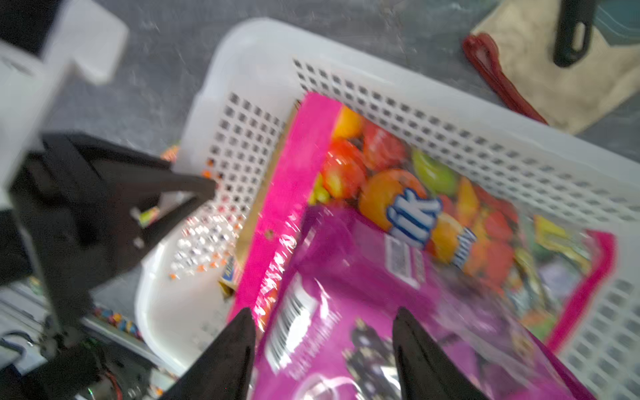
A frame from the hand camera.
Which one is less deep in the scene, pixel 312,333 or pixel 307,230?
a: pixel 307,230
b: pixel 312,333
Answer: b
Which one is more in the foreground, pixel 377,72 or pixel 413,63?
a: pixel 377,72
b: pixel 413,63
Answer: a
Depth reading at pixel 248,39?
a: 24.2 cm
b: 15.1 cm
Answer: b
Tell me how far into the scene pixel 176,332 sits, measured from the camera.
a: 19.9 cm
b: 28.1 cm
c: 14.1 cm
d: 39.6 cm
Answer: a
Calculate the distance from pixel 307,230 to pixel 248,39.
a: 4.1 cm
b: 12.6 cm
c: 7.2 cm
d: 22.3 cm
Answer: b
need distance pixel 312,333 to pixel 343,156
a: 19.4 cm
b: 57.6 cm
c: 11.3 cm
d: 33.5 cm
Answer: c
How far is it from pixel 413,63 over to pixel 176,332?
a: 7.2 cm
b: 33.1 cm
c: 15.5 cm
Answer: b
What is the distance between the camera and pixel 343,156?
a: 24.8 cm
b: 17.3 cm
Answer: b
